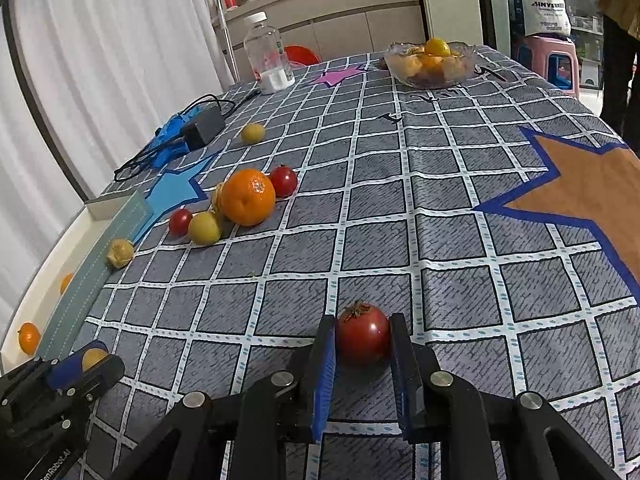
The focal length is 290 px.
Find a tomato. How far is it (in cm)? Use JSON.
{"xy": [362, 337], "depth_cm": 10.4}
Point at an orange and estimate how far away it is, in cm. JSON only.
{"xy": [246, 200], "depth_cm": 18.0}
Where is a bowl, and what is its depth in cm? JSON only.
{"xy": [417, 70], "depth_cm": 30.6}
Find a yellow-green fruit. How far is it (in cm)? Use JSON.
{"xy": [204, 230], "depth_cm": 18.6}
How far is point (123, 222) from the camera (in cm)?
22.2
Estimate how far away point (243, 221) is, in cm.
18.7
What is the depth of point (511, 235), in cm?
14.9
